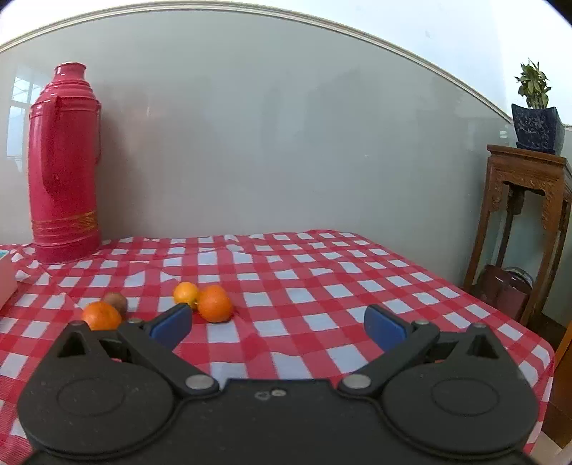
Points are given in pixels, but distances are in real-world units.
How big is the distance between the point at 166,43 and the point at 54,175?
0.356 metres

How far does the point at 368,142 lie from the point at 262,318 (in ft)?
1.730

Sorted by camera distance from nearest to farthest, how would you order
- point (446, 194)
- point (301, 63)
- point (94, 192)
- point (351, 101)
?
point (94, 192), point (301, 63), point (351, 101), point (446, 194)

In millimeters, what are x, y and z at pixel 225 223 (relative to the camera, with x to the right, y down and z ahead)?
(-116, -43, 566)

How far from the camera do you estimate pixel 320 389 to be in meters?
0.055

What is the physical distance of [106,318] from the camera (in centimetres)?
19.4

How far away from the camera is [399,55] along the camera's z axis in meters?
0.564

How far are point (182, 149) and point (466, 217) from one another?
3.097 feet

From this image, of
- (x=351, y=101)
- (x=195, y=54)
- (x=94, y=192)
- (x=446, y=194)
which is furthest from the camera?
(x=446, y=194)

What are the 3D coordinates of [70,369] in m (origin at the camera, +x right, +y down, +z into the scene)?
(-0.056, 0.034, 0.049)

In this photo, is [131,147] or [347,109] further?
[347,109]

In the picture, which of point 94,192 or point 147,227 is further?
point 147,227

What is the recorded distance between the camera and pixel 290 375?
0.636ft

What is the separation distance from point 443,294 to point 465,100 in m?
0.794

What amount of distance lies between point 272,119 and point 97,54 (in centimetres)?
44.0

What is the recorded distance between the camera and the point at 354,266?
16.81 inches

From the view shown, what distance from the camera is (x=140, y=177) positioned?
48.4 centimetres

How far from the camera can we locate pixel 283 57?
1.618 feet

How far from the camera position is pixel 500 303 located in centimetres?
60.8

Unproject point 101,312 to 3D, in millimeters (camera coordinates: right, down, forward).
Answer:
(-160, 62, 195)

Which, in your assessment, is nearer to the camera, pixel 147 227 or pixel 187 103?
pixel 187 103

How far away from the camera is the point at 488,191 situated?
25.92 inches

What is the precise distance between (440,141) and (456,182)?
160 mm
